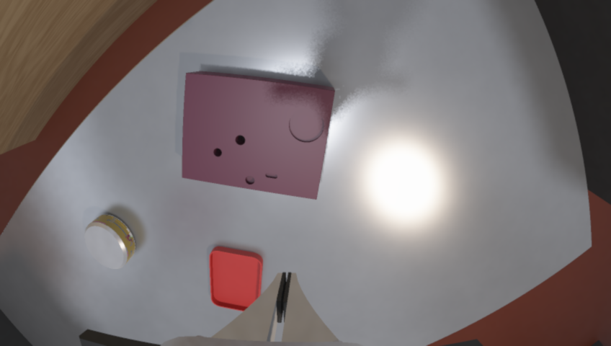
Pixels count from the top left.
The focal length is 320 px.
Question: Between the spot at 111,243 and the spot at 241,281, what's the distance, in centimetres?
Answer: approx. 20.7cm

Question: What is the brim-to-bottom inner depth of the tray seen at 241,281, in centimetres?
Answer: approx. 1.0cm

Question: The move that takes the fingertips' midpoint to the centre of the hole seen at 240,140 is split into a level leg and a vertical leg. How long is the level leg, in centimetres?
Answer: approx. 7.4cm

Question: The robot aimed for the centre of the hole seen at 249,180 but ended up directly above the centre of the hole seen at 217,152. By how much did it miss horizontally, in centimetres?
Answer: approx. 4.7cm

